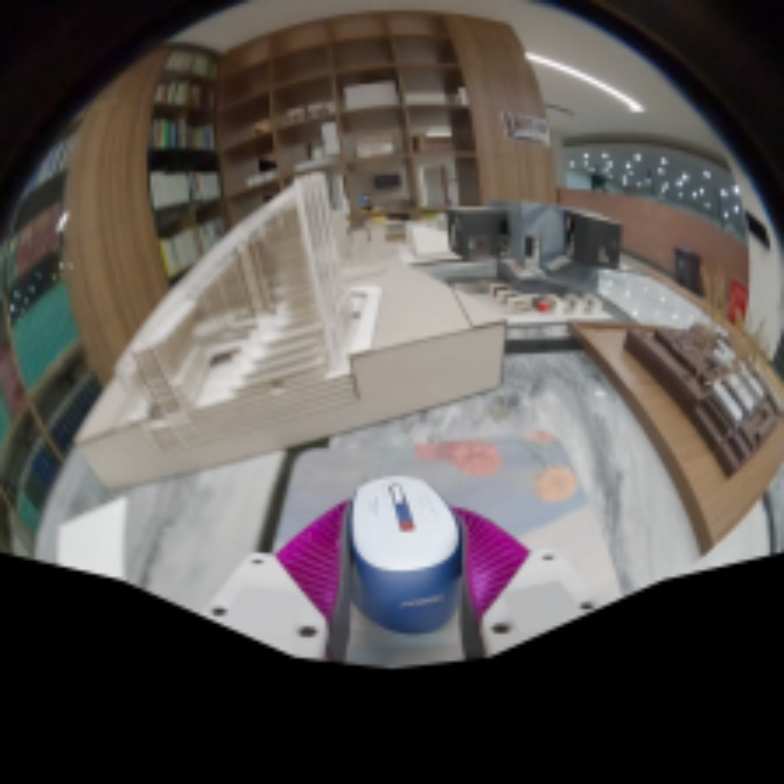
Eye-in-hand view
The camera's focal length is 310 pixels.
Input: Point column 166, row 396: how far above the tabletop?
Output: roughly 9.6 cm
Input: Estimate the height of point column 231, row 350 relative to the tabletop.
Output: roughly 8.3 cm
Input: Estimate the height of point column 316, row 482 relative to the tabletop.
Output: roughly 0.0 cm
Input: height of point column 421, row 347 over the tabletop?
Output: roughly 7.7 cm
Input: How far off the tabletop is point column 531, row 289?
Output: roughly 4.5 cm
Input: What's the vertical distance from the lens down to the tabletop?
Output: roughly 21.6 cm
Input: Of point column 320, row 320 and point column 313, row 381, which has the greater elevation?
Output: point column 320, row 320
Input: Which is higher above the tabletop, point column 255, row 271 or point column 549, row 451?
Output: point column 255, row 271
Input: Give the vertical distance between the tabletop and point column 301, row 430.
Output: roughly 1.9 cm
